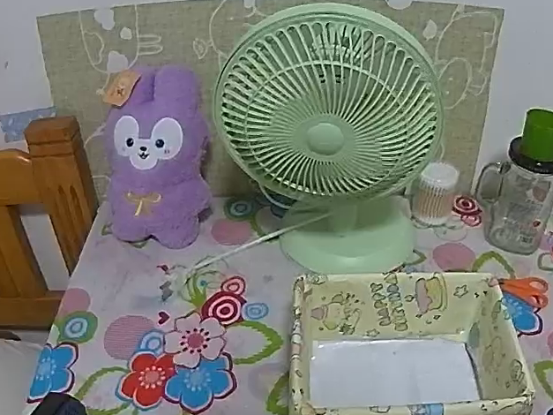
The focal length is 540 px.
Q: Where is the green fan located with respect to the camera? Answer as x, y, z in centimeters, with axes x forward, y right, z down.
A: (46.1, 1.4, -11.5)
